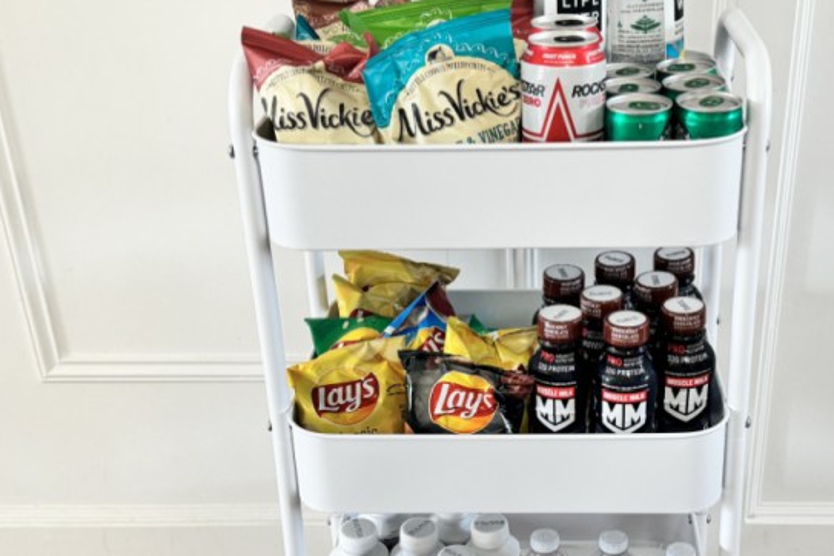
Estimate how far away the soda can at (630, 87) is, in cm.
96.3
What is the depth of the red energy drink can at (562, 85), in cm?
90.9
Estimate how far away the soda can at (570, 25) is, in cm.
96.5
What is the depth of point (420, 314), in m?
1.099
